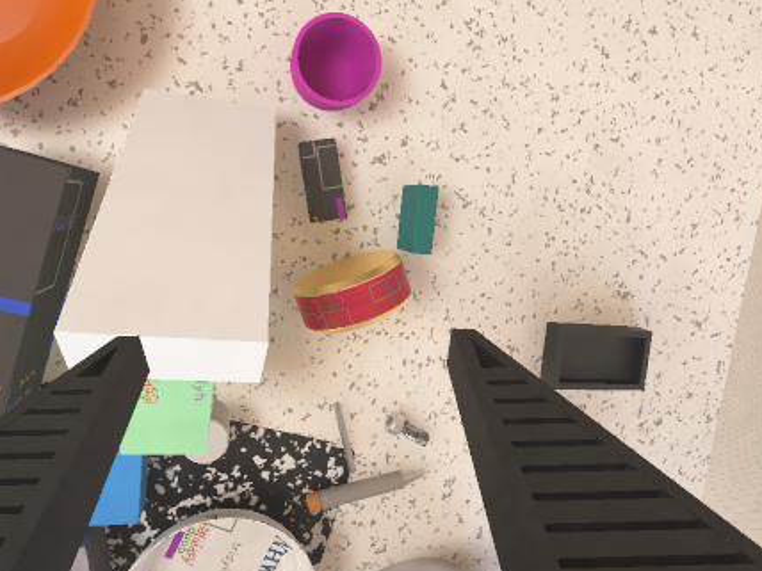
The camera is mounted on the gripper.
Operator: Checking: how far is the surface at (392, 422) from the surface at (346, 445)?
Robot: 4.4 centimeters
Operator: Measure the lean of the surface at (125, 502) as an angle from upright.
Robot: 90 deg
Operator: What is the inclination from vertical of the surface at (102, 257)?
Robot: 44 deg
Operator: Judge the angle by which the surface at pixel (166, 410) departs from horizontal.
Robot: 0 deg
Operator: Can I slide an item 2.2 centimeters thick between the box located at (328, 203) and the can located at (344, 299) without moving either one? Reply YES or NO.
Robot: YES
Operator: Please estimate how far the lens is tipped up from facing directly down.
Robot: 20 deg
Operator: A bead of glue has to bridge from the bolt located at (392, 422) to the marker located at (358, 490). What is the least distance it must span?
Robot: 2.4 centimeters
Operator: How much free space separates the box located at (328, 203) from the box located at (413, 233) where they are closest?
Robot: 5.0 centimeters
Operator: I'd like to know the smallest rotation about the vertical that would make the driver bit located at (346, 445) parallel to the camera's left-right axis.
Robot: 78 deg
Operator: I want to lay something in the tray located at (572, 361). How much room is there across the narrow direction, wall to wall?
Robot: 4.5 centimeters
